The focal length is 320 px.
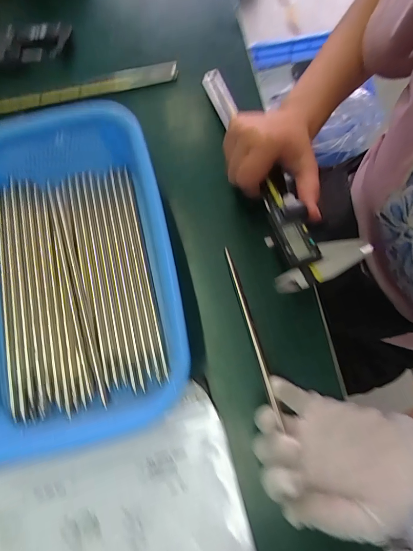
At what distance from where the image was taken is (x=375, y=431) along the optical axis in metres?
0.250

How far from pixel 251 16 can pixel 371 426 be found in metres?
1.699

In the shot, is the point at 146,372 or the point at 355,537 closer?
the point at 355,537

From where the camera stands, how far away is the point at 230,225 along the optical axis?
1.121 feet

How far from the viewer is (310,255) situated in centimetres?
25.9

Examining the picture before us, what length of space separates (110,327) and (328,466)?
22.6 centimetres

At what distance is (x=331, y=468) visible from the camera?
230 mm

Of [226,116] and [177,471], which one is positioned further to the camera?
[226,116]

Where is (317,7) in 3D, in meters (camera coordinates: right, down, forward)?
(0.539, -1.292, 1.536)

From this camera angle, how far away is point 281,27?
1487 millimetres

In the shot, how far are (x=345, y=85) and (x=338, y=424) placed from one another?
31.9 cm

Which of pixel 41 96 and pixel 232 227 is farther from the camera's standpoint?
pixel 41 96

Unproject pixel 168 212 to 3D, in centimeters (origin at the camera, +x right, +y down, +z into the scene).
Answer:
(-4.2, -6.9, 34.8)

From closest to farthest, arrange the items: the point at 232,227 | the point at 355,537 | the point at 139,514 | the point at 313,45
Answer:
the point at 355,537, the point at 139,514, the point at 232,227, the point at 313,45

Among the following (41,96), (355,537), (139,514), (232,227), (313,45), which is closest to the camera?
(355,537)

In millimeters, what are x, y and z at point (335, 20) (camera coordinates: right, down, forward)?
(646, -1278, 1593)

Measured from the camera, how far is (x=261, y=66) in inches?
32.21

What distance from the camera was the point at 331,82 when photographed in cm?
31.9

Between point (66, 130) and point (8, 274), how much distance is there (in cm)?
15.7

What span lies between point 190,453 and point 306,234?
21.1cm

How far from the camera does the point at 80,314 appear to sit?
0.327m

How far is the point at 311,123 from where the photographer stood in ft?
1.034

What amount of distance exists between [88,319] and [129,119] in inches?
7.81
